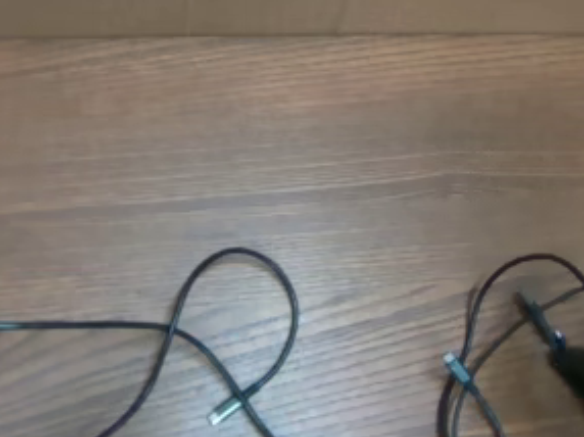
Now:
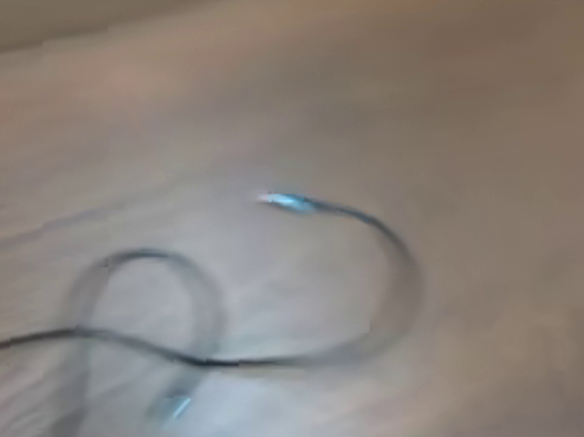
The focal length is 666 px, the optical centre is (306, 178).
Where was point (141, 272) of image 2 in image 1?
[239, 270]
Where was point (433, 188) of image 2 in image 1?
[537, 269]
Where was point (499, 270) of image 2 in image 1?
hidden
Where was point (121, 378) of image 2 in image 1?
[200, 362]
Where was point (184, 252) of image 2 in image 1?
[287, 262]
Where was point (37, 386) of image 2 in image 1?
[124, 346]
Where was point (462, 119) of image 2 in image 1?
[582, 210]
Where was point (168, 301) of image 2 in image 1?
[260, 303]
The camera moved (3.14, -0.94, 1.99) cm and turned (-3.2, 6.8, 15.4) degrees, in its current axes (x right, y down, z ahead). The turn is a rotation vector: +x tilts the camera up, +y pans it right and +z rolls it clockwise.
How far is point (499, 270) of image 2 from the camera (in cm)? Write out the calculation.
In image 1: hidden, so can't triangulate
Depth by eye ~ 57.9 cm
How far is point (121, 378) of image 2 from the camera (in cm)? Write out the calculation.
In image 1: (200, 362)
Lens distortion: small
With the camera's turn undone = (200, 362) rotated by (3.2, -6.8, -15.4) degrees = (169, 359)
Shift in x = 169 - 121 = 48 px
Pixels from centre = 169 - 306 = -137 px
Depth = (focal length * move right - pixels from centre * move ahead) / shift = (666 * 3.14 - (-137) * 1.99) / 48 = (2091.24 - (-272.63)) / 48 = 2363.87 / 48 = 49.2 cm
